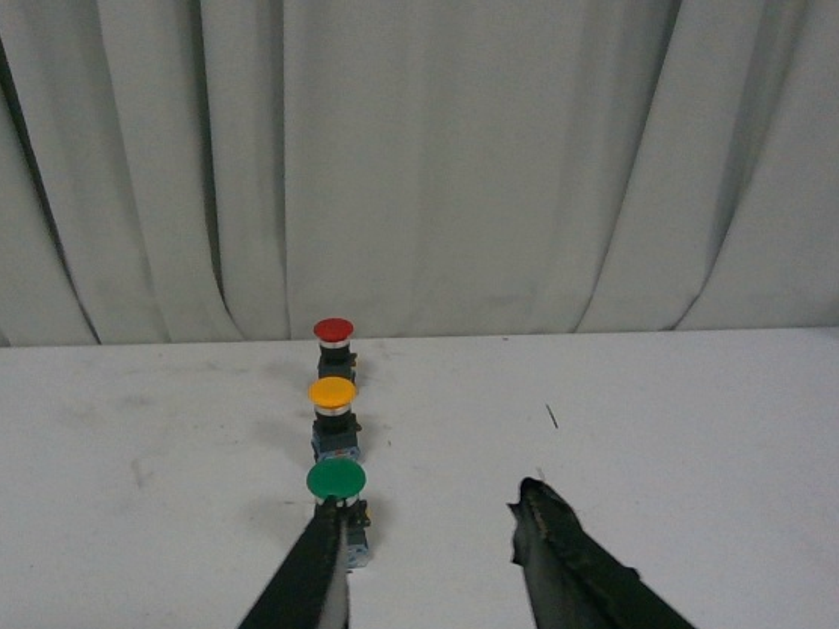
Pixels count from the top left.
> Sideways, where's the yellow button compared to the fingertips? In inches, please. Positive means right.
-1.1
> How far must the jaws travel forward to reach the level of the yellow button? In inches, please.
12.7
